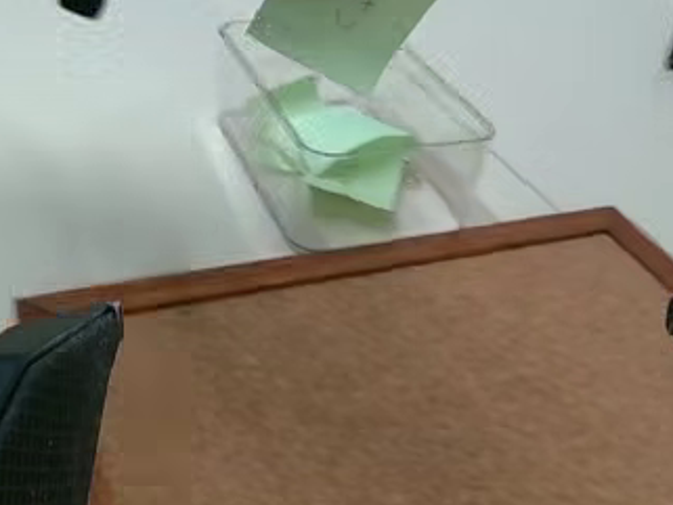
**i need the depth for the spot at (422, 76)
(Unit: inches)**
approximately 18.8 in

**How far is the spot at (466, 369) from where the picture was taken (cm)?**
approximately 31.0 cm

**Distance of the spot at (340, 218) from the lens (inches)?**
approximately 15.0 in

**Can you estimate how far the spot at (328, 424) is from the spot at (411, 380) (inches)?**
approximately 1.5 in

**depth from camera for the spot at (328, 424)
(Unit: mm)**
approximately 281 mm

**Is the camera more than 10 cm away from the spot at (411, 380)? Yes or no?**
yes

